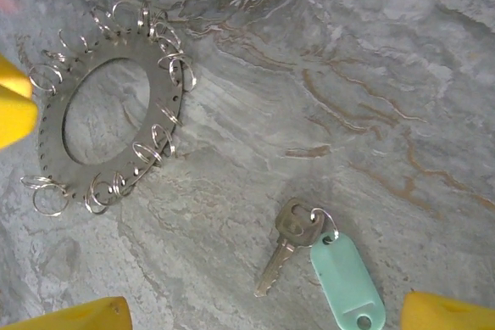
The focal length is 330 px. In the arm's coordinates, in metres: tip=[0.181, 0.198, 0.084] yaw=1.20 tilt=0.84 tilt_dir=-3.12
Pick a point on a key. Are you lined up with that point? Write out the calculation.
Key: pixel (281, 245)
Where the gripper would land, going straight down: (324, 304)
Error right in the picture ≈ -0.018 m
Error up in the picture ≈ 0.028 m
Picture right, in the arm's axes = (cos(yaw), sin(yaw)) = (cos(1.20), sin(1.20)) = (0.362, 0.932)
Picture up, in the arm's axes = (-sin(yaw), cos(yaw)) = (-0.932, 0.362)
Move = error right · picture right + error up · picture up = -0.018 · (0.362, 0.932) + 0.028 · (-0.932, 0.362) = (-0.033, -0.007) m
New position = tip + move = (0.181, 0.198) + (-0.033, -0.007) = (0.148, 0.191) m
Length of the move = √((-0.033)² + (-0.007)²) = 0.034 m
Lined up (within 0.02 m)? 0.034 ≥ 0.02, so no
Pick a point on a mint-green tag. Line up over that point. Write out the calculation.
Mint-green tag: pixel (345, 288)
Where the gripper would land, going straight down: (324, 304)
Error right in the picture ≈ 0.011 m
Error up in the picture ≈ 0.007 m
Picture right, in the arm's axes = (cos(yaw), sin(yaw)) = (cos(1.20), sin(1.20)) = (0.362, 0.932)
Picture up, in the arm's axes = (-sin(yaw), cos(yaw)) = (-0.932, 0.362)
Move = error right · picture right + error up · picture up = 0.011 · (0.362, 0.932) + 0.007 · (-0.932, 0.362) = (-0.003, 0.013) m
New position = tip + move = (0.181, 0.198) + (-0.003, 0.013) = (0.178, 0.211) m
Length of the move = √((-0.003)² + 0.013²) = 0.013 m
Already lined up (within 0.02 m)? 0.013 < 0.02, so yes
